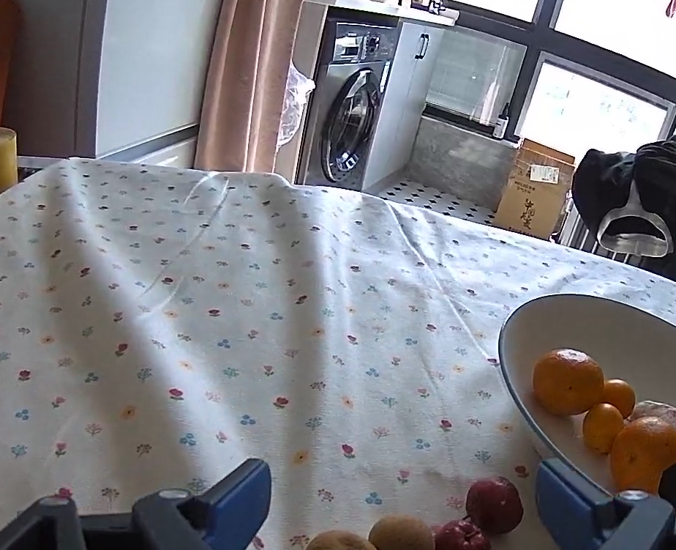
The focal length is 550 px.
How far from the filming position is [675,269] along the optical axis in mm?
1055

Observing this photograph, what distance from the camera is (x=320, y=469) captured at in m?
0.23

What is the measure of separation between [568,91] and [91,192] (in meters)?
2.66

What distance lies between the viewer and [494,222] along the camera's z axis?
8.144 ft

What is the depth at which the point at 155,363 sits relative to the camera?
0.821 feet

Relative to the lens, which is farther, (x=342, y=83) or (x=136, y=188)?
(x=342, y=83)

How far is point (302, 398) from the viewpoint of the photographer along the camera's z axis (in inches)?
10.47

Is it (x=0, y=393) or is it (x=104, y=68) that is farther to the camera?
(x=104, y=68)

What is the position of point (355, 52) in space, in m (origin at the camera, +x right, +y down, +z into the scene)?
(0.041, -0.746, 1.717)

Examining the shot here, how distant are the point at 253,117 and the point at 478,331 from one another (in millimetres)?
1028

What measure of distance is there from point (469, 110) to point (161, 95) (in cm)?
209.7

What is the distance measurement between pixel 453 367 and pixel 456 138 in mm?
2647

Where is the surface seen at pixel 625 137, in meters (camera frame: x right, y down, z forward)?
(1.446, -0.749, 2.457)

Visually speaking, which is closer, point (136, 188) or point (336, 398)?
point (336, 398)

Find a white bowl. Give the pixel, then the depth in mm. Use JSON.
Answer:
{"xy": [663, 360], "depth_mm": 324}

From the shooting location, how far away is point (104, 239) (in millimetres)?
365

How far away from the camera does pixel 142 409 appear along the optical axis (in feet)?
0.76

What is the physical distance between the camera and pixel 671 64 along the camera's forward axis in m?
2.19
